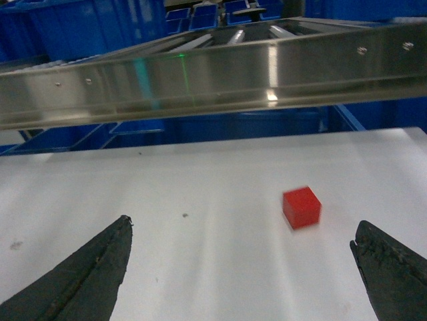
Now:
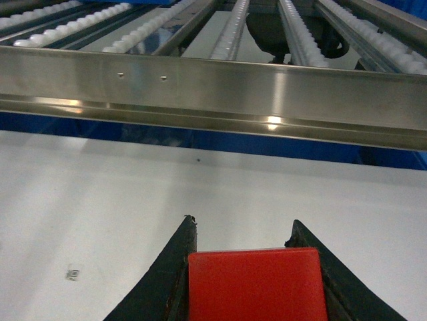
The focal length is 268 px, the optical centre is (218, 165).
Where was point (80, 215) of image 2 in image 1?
[34, 204]
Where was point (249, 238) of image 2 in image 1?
[170, 202]
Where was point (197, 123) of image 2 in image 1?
[124, 115]
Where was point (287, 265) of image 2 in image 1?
on the gripper
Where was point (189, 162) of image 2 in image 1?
[132, 156]
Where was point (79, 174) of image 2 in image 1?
[40, 177]
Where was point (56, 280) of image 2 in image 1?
[2, 250]
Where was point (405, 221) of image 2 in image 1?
[314, 172]
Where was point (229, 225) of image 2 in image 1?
[155, 194]
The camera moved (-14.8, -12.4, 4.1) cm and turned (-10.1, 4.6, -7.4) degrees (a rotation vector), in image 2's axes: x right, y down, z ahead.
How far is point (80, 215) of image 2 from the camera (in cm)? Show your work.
Same point in image 1: (34, 204)
Lens distortion: small
With the camera's turn undone = (34, 204) rotated by (10.1, -4.6, 7.4) degrees = (0, 131)
Disparity in y = 131 - 215 = -84 px
Pixels from centre = 131 - 165 = -34 px
Depth = (focal length · move down - pixels from centre · move ahead) / disparity = (268 · (-12.4) - (-34) · 4.1) / (-84) = (-3323.2 - (-139.4)) / (-84) = -3183.8 / (-84) = 37.9 cm
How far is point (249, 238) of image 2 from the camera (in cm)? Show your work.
Same point in image 1: (170, 202)
Lens distortion: small
With the camera's turn undone = (170, 202) rotated by (10.1, -4.6, 7.4) degrees = (146, 147)
Disparity in x = 146 - 249 = -103 px
Pixels from centre = 146 - 218 = -72 px
Depth = (focal length · move right - pixels from centre · move ahead) / disparity = (268 · (-14.8) - (-72) · 4.1) / (-103) = (-3966.4 - (-295.2)) / (-103) = -3671.2 / (-103) = 35.6 cm
